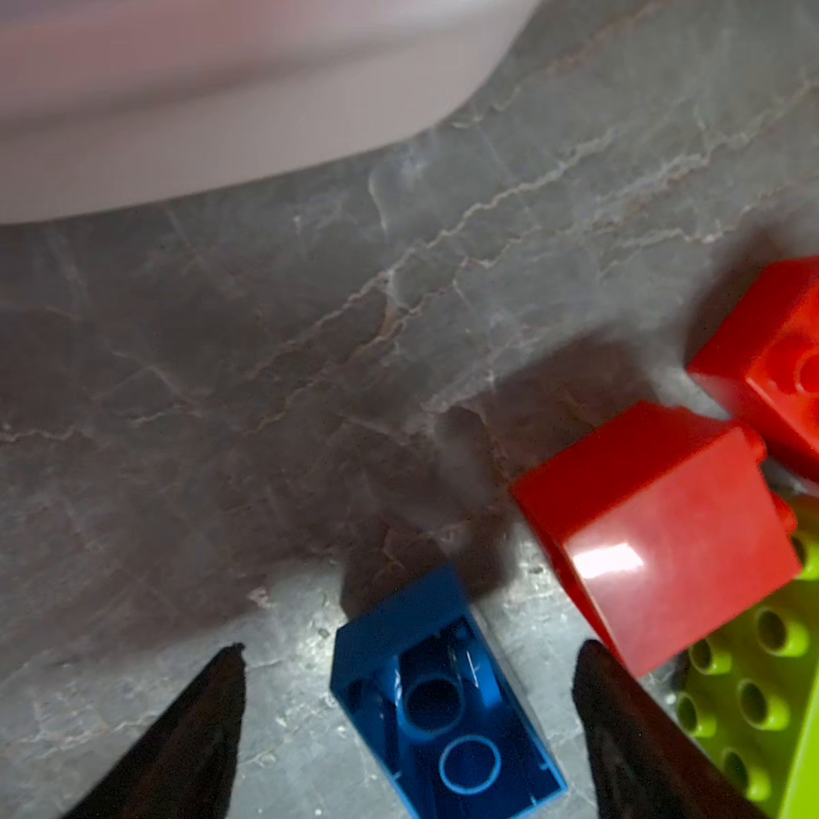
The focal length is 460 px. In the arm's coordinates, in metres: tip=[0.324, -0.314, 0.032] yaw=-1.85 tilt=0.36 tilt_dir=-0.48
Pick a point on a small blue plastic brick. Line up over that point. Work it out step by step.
Small blue plastic brick: pixel (418, 684)
Where the gripper would land: (406, 668)
Gap right in the picture ≈ 0.003 m
Gap up in the picture ≈ -0.002 m
Picture right, in the arm's axes = (cos(yaw), sin(yaw)) = (cos(-1.85), sin(-1.85)) = (-0.276, -0.961)
Picture up, in the arm's axes = (-sin(yaw), cos(yaw)) = (0.961, -0.276)
Move = gap right × picture right + gap up × picture up = 0.003 × (-0.276, -0.961) + (-0.002) × (0.961, -0.276) = (-0.003, -0.002) m
Target = tip + move = (0.324, -0.314) + (-0.003, -0.002) = (0.321, -0.316) m
Distance to move = √((-0.003)² + (-0.002)²) = 0.004 m
Lined up to begin with (within 0.02 m)? 0.004 < 0.02, so yes
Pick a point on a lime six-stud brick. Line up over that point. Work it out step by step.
Lime six-stud brick: pixel (795, 675)
Where the gripper would land: (406, 668)
Gap right in the picture ≈ 0.080 m
Gap up in the picture ≈ -0.001 m
Picture right, in the arm's axes = (cos(yaw), sin(yaw)) = (cos(-1.85), sin(-1.85)) = (-0.276, -0.961)
Picture up, in the arm's axes = (-sin(yaw), cos(yaw)) = (0.961, -0.276)
Move = gap right × picture right + gap up × picture up = 0.080 × (-0.276, -0.961) + (-0.001) × (0.961, -0.276) = (-0.023, -0.077) m
Target = tip + move = (0.324, -0.314) + (-0.023, -0.077) = (0.301, -0.391) m
Distance to move = √((-0.023)² + (-0.077)²) = 0.080 m
Lined up to begin with (within 0.02 m)? 0.080 ≥ 0.02, so no
